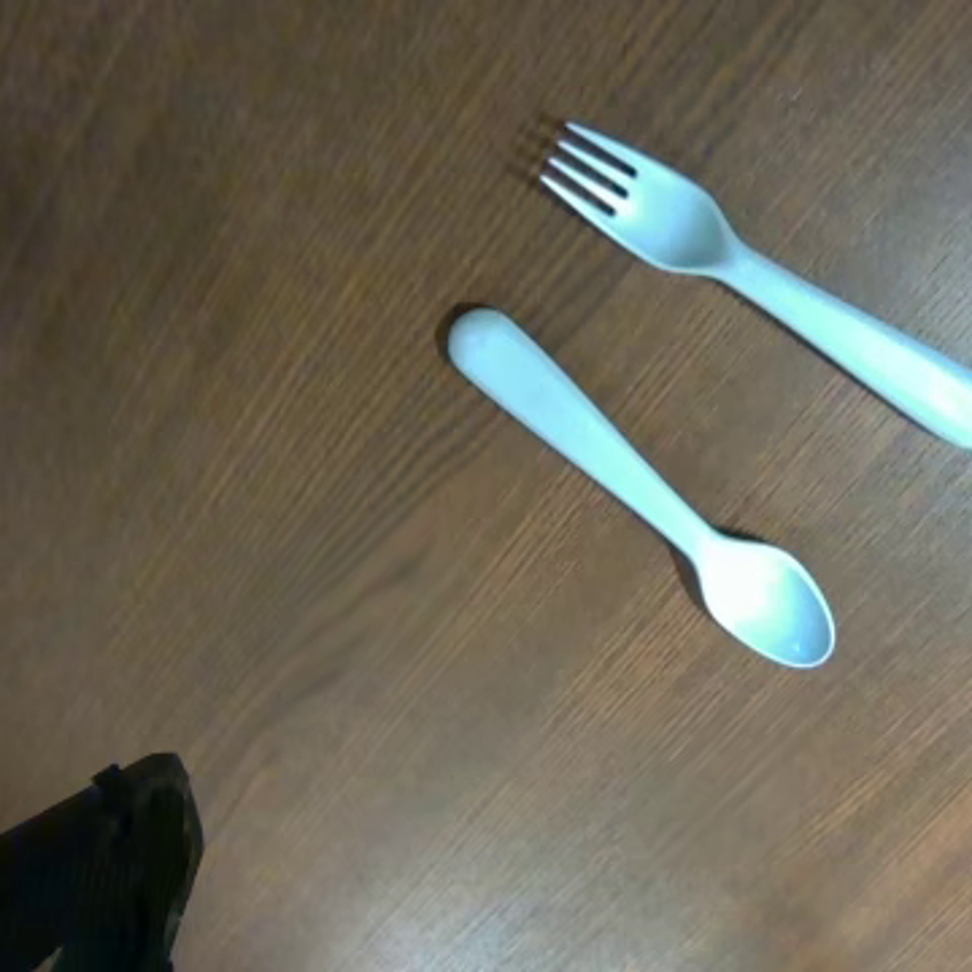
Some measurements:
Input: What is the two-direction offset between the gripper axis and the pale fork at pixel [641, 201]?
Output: Right: 0.5 cm; up: 4.1 cm.
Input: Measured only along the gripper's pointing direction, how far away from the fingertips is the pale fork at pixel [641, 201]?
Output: 18.9 cm.
